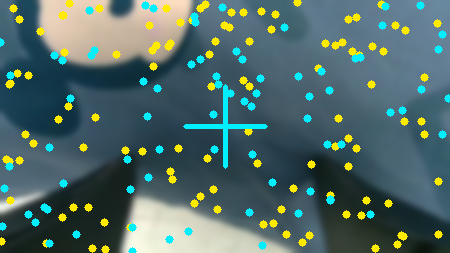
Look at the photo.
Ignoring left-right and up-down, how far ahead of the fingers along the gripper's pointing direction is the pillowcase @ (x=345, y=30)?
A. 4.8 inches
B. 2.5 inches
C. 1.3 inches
C
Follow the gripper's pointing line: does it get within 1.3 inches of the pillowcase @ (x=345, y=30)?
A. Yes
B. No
B
